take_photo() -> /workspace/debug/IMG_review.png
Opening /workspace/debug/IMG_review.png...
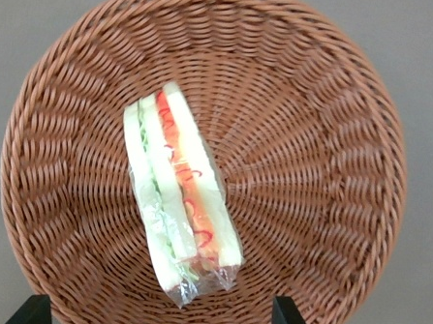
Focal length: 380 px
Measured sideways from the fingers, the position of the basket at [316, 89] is 10.9 cm right.
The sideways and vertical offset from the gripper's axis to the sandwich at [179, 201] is 0.5 cm right and 3.1 cm up.
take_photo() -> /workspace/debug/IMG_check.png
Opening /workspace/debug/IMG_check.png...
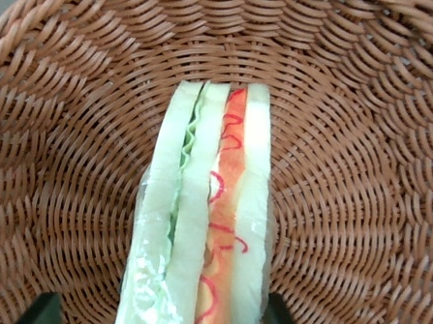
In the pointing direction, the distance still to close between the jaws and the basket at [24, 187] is 5.9 cm.
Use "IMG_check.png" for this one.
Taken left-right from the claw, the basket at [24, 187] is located 8.4 cm left.
